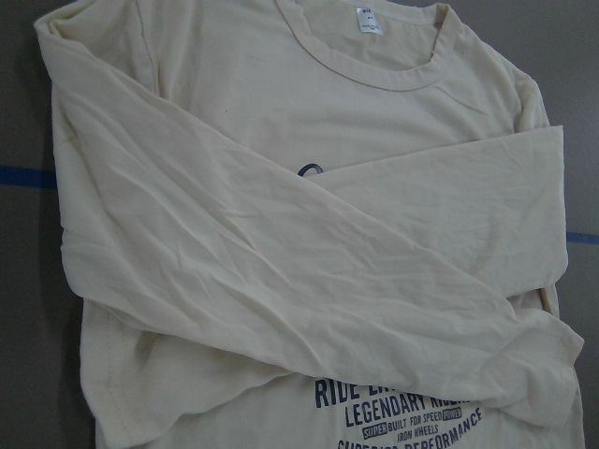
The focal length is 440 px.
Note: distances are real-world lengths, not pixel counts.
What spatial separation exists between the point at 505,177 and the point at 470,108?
72 millimetres

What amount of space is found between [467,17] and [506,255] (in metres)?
0.242

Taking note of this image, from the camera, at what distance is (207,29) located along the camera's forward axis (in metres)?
0.292

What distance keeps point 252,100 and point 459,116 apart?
202 mm

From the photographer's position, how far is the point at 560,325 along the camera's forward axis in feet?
1.266

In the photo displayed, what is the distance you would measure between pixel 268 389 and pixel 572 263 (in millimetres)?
338

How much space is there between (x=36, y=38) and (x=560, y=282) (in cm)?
46.0

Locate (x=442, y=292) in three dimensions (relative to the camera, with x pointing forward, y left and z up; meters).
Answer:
(0.331, -0.108, -0.050)

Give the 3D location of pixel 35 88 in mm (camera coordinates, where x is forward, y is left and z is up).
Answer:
(240, 146, 77)

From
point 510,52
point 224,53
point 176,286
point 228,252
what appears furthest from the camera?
point 510,52

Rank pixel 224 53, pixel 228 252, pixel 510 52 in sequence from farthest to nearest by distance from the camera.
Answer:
1. pixel 510 52
2. pixel 224 53
3. pixel 228 252

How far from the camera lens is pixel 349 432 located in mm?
282

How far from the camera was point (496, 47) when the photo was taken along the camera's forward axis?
1.455 feet

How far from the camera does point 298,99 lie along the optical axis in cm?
31.5

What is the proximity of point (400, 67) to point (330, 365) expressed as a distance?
0.253 meters

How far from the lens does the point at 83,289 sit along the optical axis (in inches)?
8.54

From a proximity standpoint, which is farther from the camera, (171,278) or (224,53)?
(224,53)

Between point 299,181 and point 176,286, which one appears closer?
point 176,286

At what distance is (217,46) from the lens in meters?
0.293

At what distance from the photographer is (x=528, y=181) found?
0.398 m

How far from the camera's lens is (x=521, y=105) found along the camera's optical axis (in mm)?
434

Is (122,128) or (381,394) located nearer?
(122,128)

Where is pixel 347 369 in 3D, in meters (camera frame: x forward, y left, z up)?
(0.280, -0.031, -0.091)
